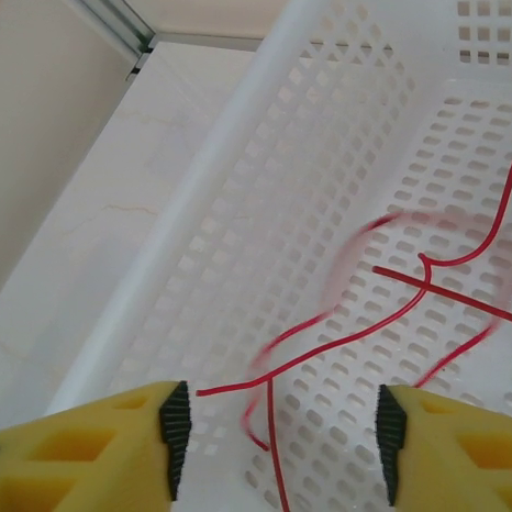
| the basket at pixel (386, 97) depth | 24 cm |
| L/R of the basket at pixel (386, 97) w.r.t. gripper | right |
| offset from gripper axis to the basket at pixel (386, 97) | right by 6 cm, up by 4 cm |
